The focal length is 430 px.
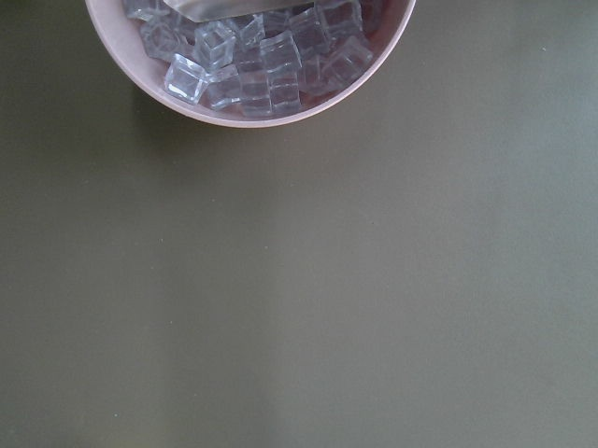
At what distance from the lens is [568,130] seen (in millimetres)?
340

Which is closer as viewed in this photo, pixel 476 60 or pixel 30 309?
pixel 476 60

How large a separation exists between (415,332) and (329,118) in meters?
0.19

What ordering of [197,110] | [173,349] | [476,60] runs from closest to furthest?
[197,110], [476,60], [173,349]

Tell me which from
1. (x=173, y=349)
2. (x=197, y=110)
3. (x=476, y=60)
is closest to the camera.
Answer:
(x=197, y=110)

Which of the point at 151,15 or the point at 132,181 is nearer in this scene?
the point at 151,15

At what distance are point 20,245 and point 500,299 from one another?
0.40 m

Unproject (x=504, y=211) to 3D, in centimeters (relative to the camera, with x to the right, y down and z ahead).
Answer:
(16.3, -0.9, 34.5)

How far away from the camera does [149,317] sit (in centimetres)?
36.1

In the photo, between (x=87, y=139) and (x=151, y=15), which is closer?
(x=151, y=15)

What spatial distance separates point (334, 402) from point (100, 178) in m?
0.27

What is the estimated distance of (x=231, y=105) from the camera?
0.30 metres

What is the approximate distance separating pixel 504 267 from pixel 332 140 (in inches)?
6.78

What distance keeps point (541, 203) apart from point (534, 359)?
127 mm

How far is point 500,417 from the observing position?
356 mm

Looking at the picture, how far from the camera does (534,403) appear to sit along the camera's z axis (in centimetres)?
35.4

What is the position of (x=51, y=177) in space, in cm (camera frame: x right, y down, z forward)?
(-20.5, -3.7, 35.6)

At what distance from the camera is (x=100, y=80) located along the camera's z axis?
1.148ft

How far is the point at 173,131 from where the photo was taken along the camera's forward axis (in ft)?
1.15

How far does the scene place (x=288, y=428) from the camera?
1.190 feet

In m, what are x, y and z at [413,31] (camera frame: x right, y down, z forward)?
(0.089, -0.151, 0.339)

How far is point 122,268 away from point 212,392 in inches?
5.05

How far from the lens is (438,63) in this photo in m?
0.34
